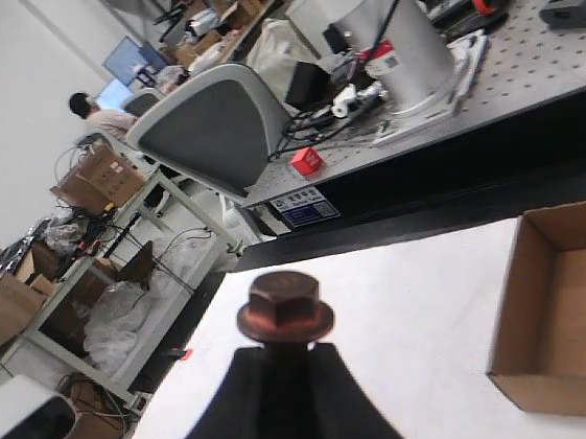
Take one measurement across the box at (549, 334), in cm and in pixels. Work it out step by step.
Real size ≈ 15.7 cm
Edges: (549, 208), (549, 412)
Apparent size = 412 − 208 = 204 px
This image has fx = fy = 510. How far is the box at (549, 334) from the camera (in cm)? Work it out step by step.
Distance from the camera = focal length × real size ÷ apparent size = 510 × 15.7 ÷ 204 = 39.2 cm
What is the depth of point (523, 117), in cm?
52.8
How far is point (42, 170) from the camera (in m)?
3.580
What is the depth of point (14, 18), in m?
3.716
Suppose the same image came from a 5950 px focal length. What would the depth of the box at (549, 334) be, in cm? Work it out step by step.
Distance from the camera = focal length × real size ÷ apparent size = 5950 × 15.7 ÷ 204 = 457.9 cm
